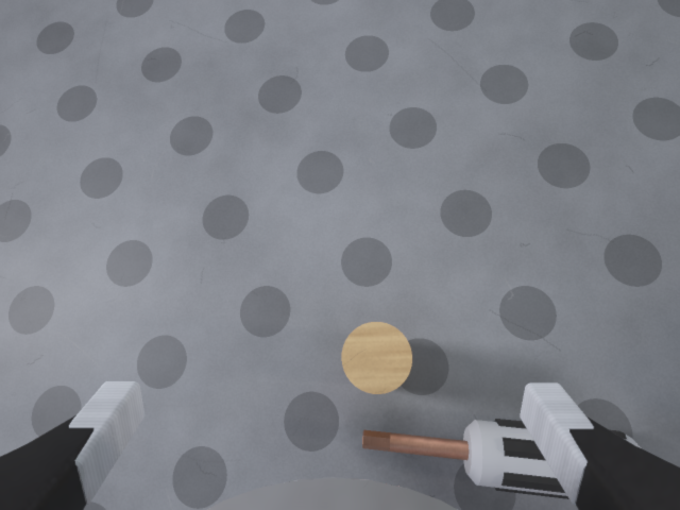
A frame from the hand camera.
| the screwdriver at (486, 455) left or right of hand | Right |
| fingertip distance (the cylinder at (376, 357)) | 0.017 metres |
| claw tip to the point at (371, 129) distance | 0.135 metres |
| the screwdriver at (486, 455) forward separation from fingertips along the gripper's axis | 0.014 metres |
